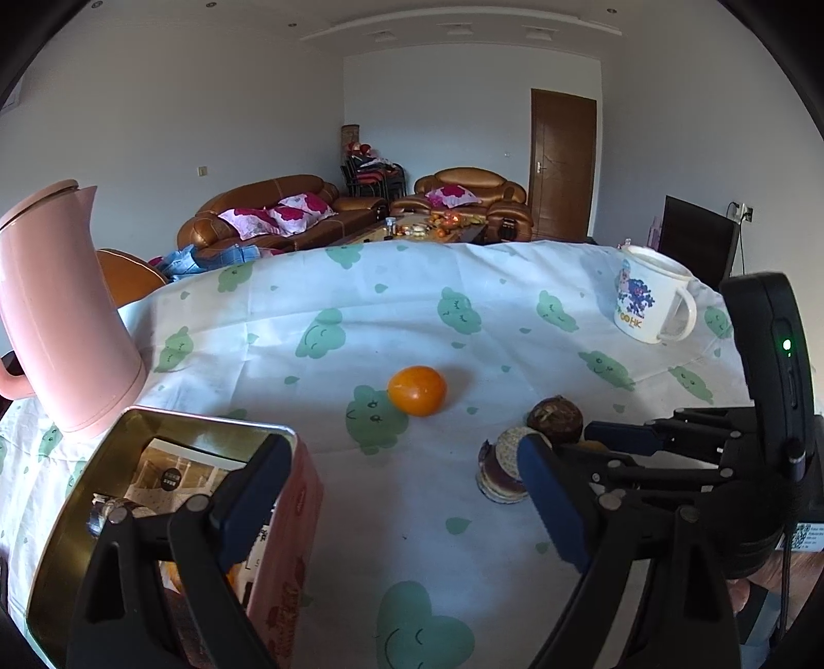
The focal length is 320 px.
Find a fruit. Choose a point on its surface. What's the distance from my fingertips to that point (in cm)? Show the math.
Where the fingertips would meet: at (402, 434), depth: about 13.1 cm
Fruit: at (416, 389), depth: about 20.7 cm
Ahead = object depth - fingertip depth = 20.7 - 13.1 = 7.6 cm
Right of the fingertips: about 0.9 cm
Down from the fingertips: about -1.0 cm
Distance = sqrt(ahead^2 + right^2 + down^2) = sqrt(7.6^2 + 0.9^2 + (-1.0)^2) = 7.7 cm
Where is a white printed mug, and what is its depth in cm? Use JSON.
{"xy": [653, 282], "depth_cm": 25.5}
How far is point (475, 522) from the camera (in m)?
0.151
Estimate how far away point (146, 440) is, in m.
0.172
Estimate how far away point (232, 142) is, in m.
2.147
